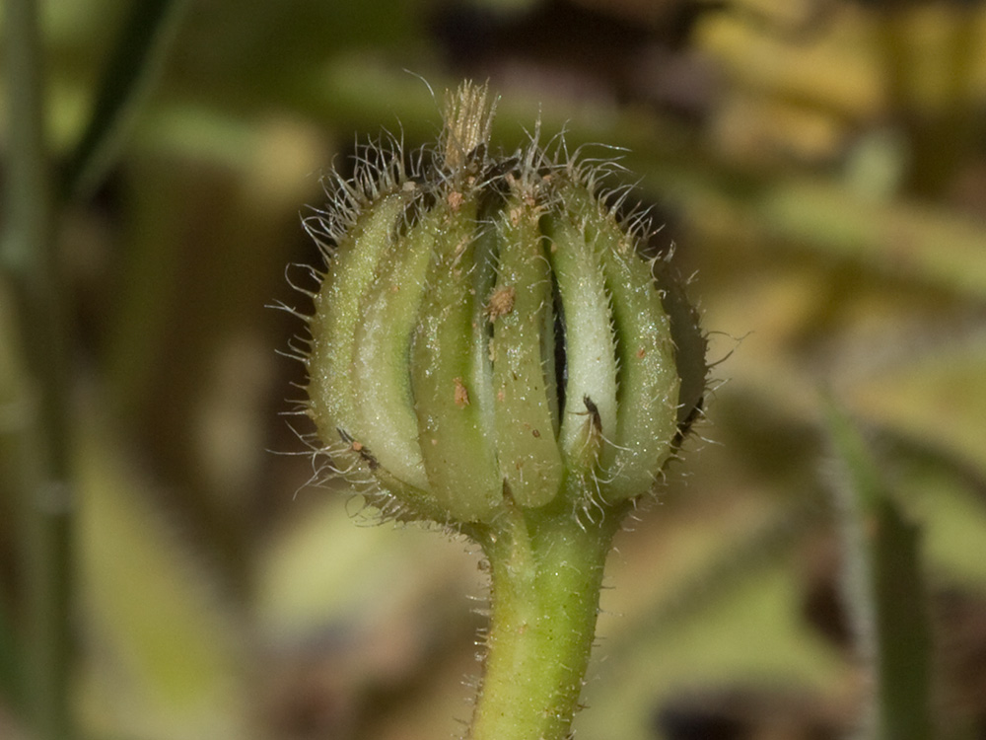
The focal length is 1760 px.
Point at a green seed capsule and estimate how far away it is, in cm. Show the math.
Location: (493, 337)
Edges: (389, 166), (594, 506)
Size in pixels = sqrt((594 - 389)^2 + (506 - 166)^2) = 397 px
True size ≈ 1.0 cm
Depth = focal length * true size / size in pixels = 1760 * 1.0 / 397 = 4.4 cm
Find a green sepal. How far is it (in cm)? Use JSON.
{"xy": [453, 372], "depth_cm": 4.4}
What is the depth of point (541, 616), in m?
0.046
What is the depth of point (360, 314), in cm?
4.5
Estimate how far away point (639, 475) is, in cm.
4.5
